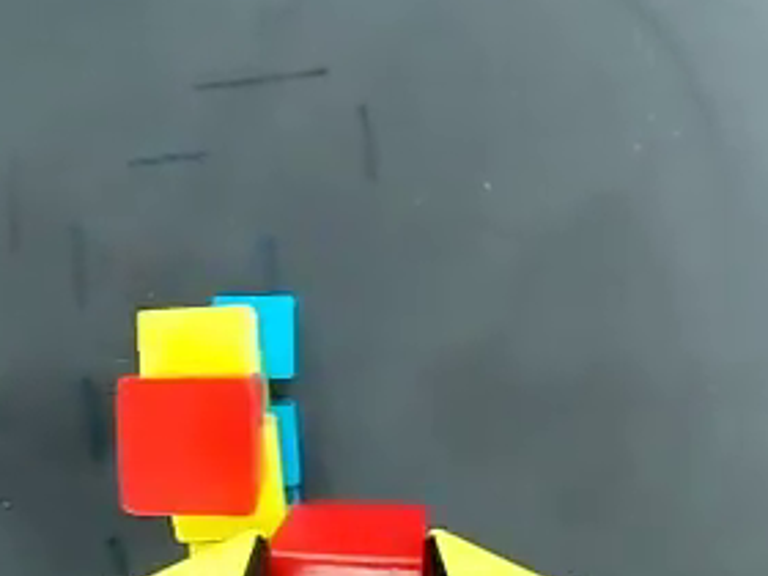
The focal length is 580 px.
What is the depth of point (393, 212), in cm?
24.4
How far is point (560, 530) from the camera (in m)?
0.243
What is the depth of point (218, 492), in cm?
11.6
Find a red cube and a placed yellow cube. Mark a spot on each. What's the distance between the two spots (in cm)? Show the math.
Red cube: pixel (185, 432), depth ≈ 11.6 cm
Placed yellow cube: pixel (185, 341), depth ≈ 14.7 cm
Difference in the image plane ≈ 2.0 cm
Depth difference = 14.7 - 11.6 = 3.1 cm
Straight-line distance = √(difference in the image plane² + depth difference²) = √(2.0² + 3.1²) = 3.7 cm
